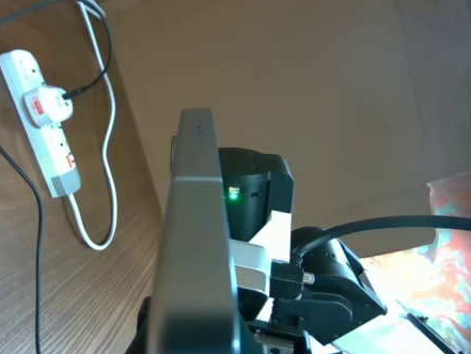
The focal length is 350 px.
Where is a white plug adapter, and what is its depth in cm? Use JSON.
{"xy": [49, 108], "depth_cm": 44.1}
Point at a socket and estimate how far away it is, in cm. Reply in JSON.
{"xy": [18, 64], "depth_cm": 44.7}
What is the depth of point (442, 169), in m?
0.800
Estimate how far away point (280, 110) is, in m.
0.815
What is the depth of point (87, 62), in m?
0.691
